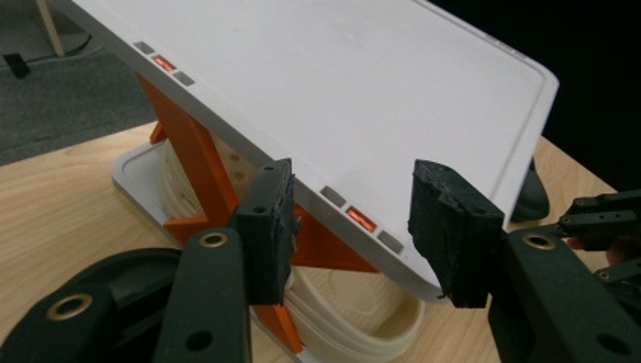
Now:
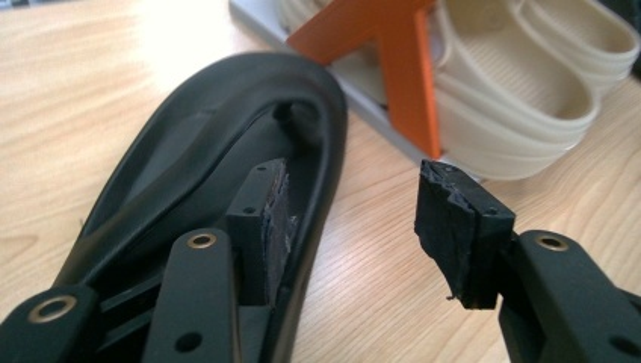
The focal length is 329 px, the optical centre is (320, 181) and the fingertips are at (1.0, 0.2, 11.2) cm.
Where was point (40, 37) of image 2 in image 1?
out of view
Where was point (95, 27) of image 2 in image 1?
out of view
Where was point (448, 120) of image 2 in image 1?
[300, 326]
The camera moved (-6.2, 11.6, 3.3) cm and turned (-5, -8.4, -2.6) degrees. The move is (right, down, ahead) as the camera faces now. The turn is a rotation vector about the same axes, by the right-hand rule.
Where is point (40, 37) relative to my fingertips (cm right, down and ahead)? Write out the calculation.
Same point in image 1: out of view, so can't triangulate
Depth by eye ~ 23.2 cm
Right of the camera ~ -20.0 cm
Down from the camera ~ -10.3 cm
From the fingertips = (right, down, depth) - fingertips = (-20.0, -10.3, 23.2) - (1.0, 0.2, 11.2) = (-21.0, -10.5, 12.0) cm
Between the fingers? no
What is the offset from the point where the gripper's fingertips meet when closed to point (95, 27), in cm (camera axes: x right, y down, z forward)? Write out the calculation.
Same point in image 1: out of view, so can't triangulate
Depth by eye ~ 24.6 cm
Right of the camera ~ -17.0 cm
Down from the camera ~ -11.6 cm
From the fingertips = (right, down, depth) - fingertips = (-17.0, -11.6, 24.6) - (1.0, 0.2, 11.2) = (-18.0, -11.8, 13.4) cm
Between the fingers? no
